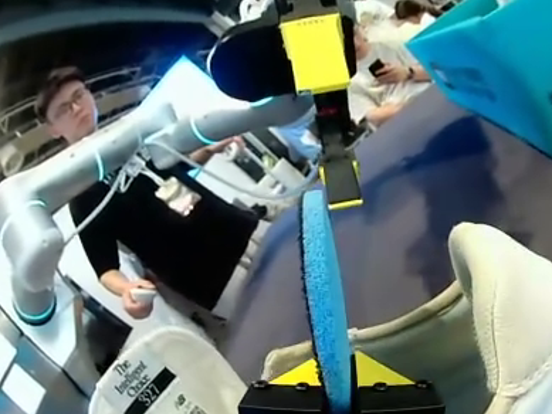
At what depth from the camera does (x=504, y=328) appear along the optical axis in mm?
52

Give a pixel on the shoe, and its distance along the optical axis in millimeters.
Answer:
[517,336], 50 millimeters

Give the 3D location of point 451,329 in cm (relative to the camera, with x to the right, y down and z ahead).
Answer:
(6.8, 4.8, 9.6)

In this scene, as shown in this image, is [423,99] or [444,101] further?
[423,99]

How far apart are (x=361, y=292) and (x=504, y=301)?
263 mm

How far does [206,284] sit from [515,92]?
934mm

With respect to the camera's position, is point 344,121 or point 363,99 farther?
point 363,99

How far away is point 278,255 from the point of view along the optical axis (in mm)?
668

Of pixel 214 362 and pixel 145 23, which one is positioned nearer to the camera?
pixel 214 362

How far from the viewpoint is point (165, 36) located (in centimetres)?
549.0

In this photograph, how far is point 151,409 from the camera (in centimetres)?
11.6

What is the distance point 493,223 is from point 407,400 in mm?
206

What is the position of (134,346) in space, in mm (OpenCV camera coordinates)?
(-73, 64, 124)

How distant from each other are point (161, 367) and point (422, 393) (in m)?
0.118

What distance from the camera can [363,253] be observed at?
14.15 inches

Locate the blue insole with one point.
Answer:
[324,292]

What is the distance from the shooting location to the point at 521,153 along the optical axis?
0.222 metres

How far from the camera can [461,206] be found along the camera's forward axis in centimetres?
25.6

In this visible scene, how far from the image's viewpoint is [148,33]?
503.0 cm
